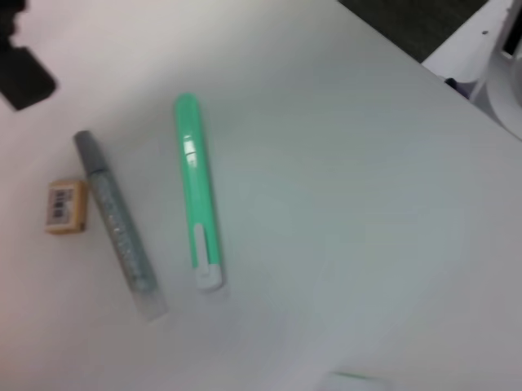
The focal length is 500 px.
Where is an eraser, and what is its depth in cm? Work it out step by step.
Pixel: (65, 205)
Endpoints: (64, 234), (69, 179)
Span in pixels = √((69 − 64)² + (234 − 179)²) = 55 px
Actual span ≈ 3.4 cm
Distance from the camera = focal length × actual span ÷ span in pixels = 500 × 3.4 ÷ 55 = 30.9 cm
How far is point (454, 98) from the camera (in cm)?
29.0
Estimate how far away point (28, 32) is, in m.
0.373
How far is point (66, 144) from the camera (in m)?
0.338
